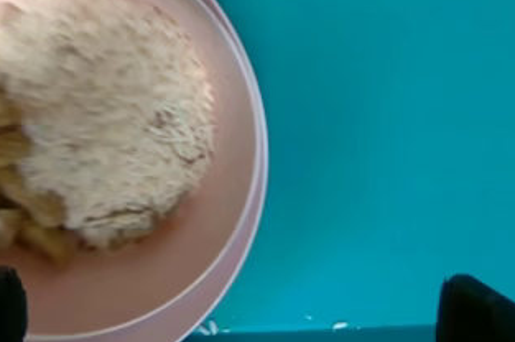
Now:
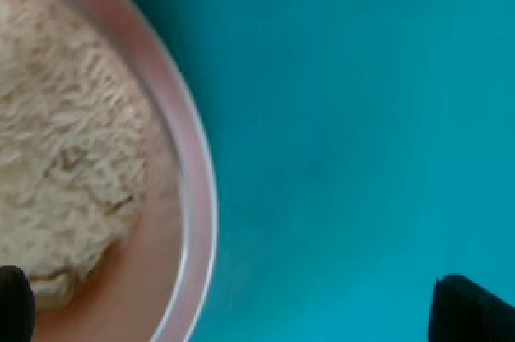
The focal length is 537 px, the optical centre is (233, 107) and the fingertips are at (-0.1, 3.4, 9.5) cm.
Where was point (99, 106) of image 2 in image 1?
[186, 82]
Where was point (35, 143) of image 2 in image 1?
[139, 106]
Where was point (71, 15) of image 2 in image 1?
[171, 14]
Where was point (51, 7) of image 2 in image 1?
[157, 7]
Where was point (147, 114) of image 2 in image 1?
[218, 92]
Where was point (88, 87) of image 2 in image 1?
[179, 68]
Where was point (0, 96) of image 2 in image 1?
[117, 69]
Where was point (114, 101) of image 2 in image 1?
[196, 79]
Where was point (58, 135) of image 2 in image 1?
[156, 101]
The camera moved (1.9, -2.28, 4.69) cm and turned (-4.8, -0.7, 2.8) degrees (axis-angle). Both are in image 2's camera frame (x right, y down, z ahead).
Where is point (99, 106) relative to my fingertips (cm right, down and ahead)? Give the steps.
In image 1: (186, 82)
Lens distortion: small
With the camera's turn undone = (186, 82) rotated by (4.8, 0.7, -2.8) degrees = (190, 39)
Parallax in x = 190 - 99 = 91 px
Pixels from centre = 190 - 233 = -43 px
Depth = (focal length × move right - pixels from centre × move ahead) / parallax = (537 × 1.9 - (-43) × 4.69) / 91 = (1020.3 - (-201.67)) / 91 = 1221.97 / 91 = 13.4 cm
Right of the camera = (x - centre x) × depth / focal length = (99 - 233) × 13.4 / 537 = -3.3 cm
Down from the camera = (y - centre y) × depth / focal length = (106 - 107) × 13.4 / 537 = 0.0 cm
Offset = (right, down, depth) - fingertips = (-3.3, 0.0, 13.4) - (-0.1, 3.4, 9.5) = (-3.2, -3.4, 3.9) cm
Would closing now pinch that exact spot? no
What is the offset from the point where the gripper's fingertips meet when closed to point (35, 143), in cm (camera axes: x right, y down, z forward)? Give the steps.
In image 1: (139, 106)
Lens distortion: small
With the camera's turn undone = (139, 106) rotated by (4.8, 0.7, -2.8) degrees = (144, 65)
Parallax in x = 144 - 35 = 109 px
Pixels from centre = 144 - 233 = -89 px
Depth = (focal length × move right - pixels from centre × move ahead) / parallax = (537 × 1.9 - (-89) × 4.69) / 109 = (1020.3 - (-417.41)) / 109 = 1437.71 / 109 = 13.2 cm
Right of the camera = (x - centre x) × depth / focal length = (35 - 233) × 13.2 / 537 = -4.9 cm
Down from the camera = (y - centre y) × depth / focal length = (143 - 107) × 13.2 / 537 = 0.9 cm
Offset = (right, down, depth) - fingertips = (-4.9, 0.9, 13.2) - (-0.1, 3.4, 9.5) = (-4.8, -2.5, 3.7) cm
Would closing now pinch that exact spot? no
